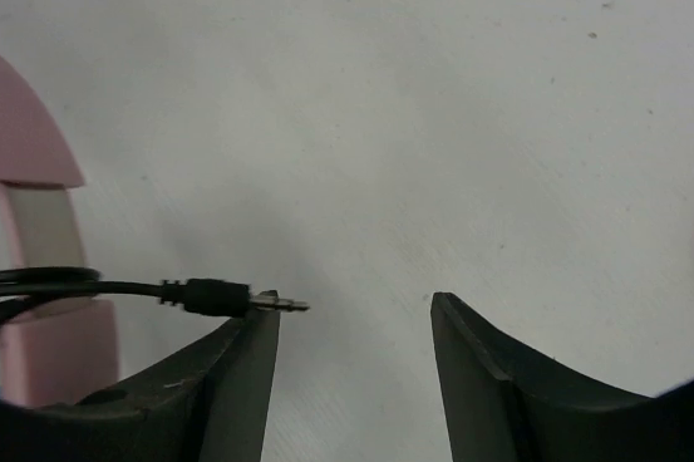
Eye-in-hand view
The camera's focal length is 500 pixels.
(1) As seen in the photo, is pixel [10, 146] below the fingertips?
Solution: No
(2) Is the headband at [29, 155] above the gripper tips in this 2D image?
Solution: Yes
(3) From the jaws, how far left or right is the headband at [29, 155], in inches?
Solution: Left by 2.8 in
